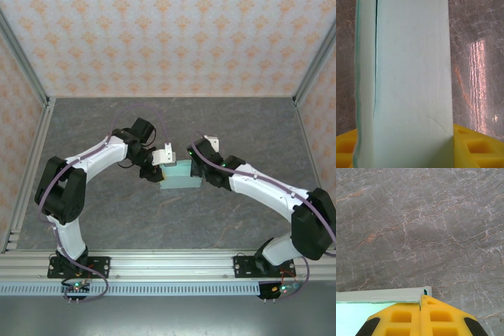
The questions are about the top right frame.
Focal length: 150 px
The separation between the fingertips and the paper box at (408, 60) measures 0.046 m.
